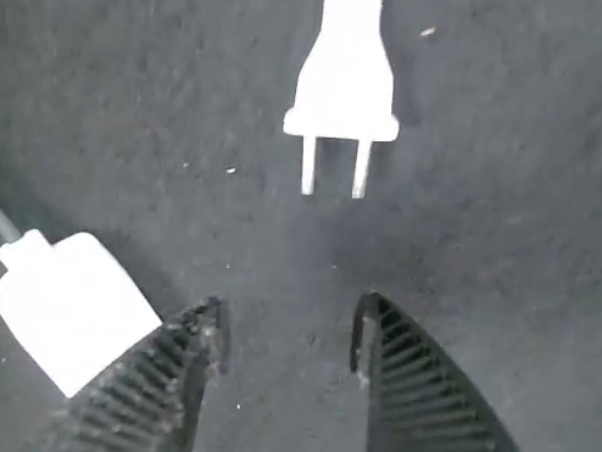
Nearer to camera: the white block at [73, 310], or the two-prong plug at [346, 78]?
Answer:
two-prong plug
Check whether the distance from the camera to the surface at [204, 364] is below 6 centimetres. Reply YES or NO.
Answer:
NO.
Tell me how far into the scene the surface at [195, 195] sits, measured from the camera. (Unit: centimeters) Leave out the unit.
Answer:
14.0
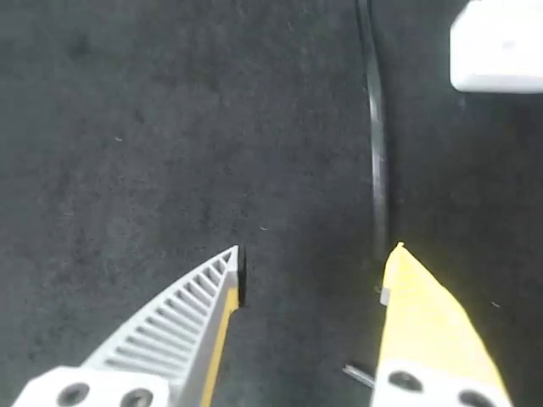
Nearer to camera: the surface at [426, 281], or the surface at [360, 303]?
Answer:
surface at [426, 281]
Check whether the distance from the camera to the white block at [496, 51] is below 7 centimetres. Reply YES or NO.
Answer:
NO.
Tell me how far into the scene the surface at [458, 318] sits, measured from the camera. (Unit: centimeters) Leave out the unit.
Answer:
8.8
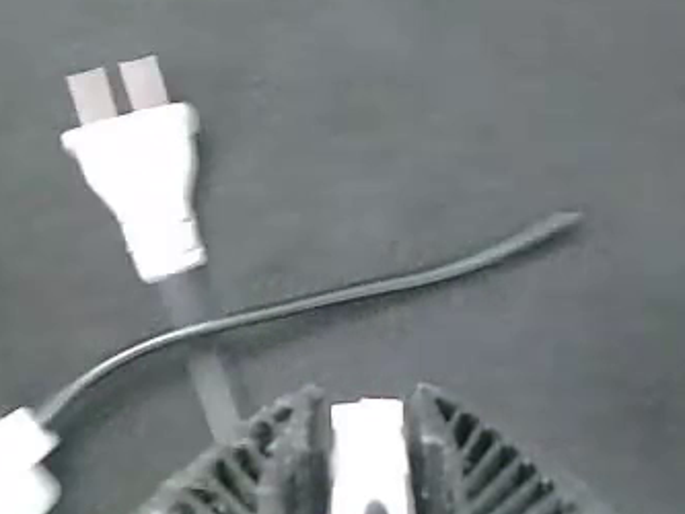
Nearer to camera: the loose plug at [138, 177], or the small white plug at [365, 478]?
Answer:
small white plug
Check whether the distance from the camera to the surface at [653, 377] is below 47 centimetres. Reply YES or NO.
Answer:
YES.
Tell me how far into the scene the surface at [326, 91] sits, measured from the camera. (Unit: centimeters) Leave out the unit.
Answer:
22.8
